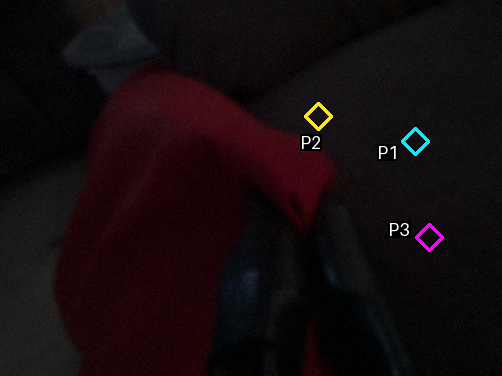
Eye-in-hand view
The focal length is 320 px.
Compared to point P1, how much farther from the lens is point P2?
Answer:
Approx. 4.6 cm.
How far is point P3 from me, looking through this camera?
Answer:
Approx. 15.4 cm.
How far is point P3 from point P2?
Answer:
Approx. 11.2 cm.
